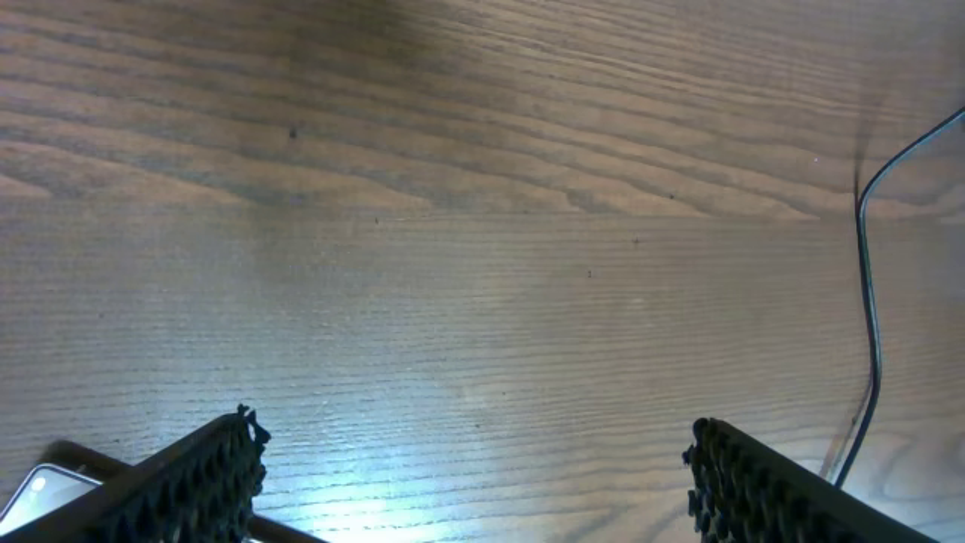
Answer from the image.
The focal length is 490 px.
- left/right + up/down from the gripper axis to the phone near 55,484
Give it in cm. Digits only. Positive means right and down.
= -18, 9
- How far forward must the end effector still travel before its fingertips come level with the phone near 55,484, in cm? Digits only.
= 7
